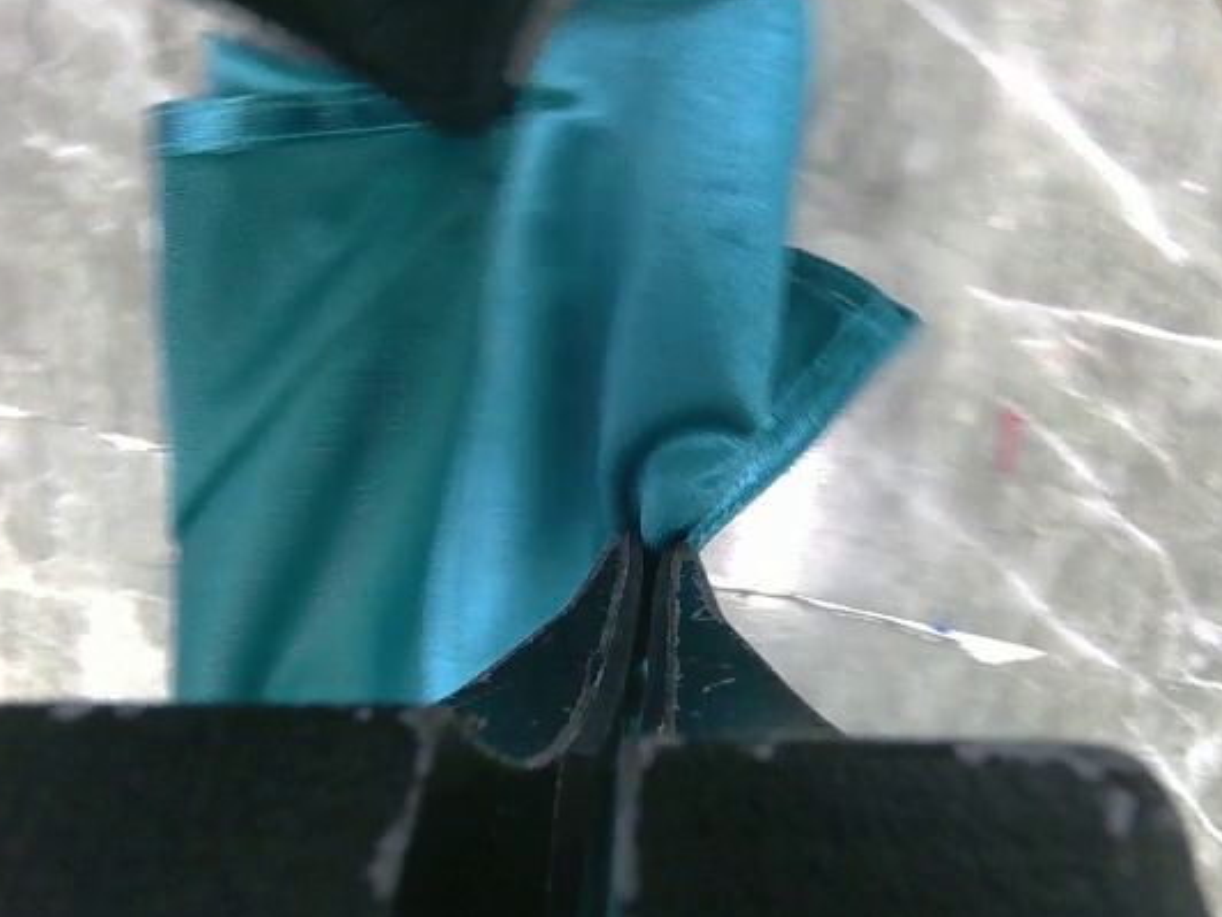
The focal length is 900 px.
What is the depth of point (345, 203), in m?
0.169
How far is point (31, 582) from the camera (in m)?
0.185
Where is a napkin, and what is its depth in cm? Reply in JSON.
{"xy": [423, 405], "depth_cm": 17.9}
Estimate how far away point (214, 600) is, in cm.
18.3
